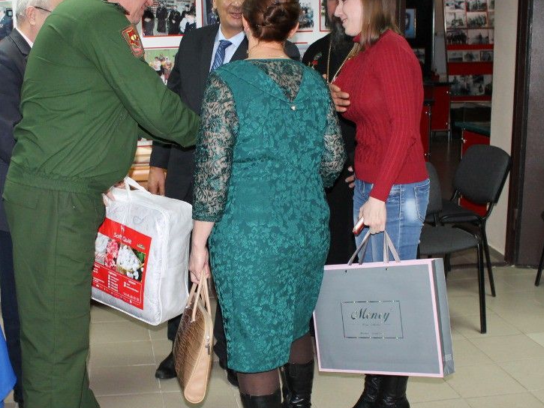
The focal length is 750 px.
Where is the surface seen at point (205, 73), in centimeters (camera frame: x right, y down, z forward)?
(-28, -54, 311)

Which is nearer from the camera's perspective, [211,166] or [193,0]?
[211,166]

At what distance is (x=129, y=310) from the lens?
94.7 inches

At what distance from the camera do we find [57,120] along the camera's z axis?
2.13 m

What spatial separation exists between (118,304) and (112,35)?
88cm

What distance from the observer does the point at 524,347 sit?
366cm

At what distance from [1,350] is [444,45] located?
9571 millimetres

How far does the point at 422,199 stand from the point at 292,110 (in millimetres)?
675

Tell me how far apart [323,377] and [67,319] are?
1.41 meters

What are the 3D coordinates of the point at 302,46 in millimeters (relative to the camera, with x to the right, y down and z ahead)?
(174, -939, 4530)

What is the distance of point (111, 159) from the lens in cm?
221

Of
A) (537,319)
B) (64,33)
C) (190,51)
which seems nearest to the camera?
(64,33)

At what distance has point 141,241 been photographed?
2.32m

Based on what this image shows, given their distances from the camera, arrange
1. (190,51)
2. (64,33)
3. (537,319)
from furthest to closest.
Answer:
1. (537,319)
2. (190,51)
3. (64,33)

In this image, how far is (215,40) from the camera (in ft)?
10.3

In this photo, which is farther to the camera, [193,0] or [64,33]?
[193,0]

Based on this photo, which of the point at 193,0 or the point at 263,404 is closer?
the point at 263,404

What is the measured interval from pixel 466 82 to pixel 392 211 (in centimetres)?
945

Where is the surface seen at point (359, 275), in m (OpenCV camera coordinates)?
(0.28, 0.23, 2.41)

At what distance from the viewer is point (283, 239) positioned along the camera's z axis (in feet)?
7.13

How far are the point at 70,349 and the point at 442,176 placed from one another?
6418mm

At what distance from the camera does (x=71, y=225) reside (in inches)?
85.3

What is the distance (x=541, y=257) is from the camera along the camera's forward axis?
4.52 meters
